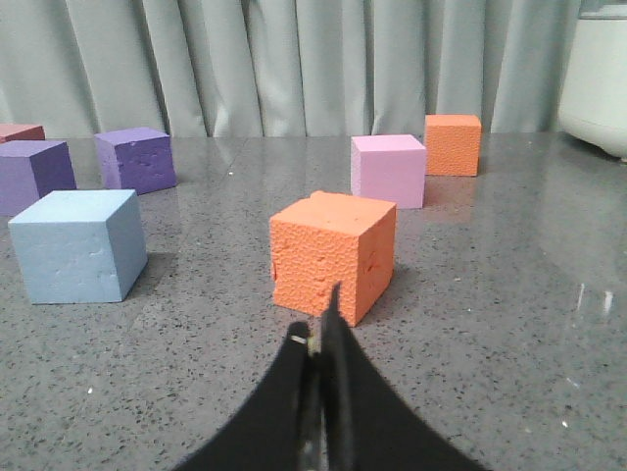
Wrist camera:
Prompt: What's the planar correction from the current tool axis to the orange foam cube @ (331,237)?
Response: 0.8 centimetres to the right, 3.2 centimetres down

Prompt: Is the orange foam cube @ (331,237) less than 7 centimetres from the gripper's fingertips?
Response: nope

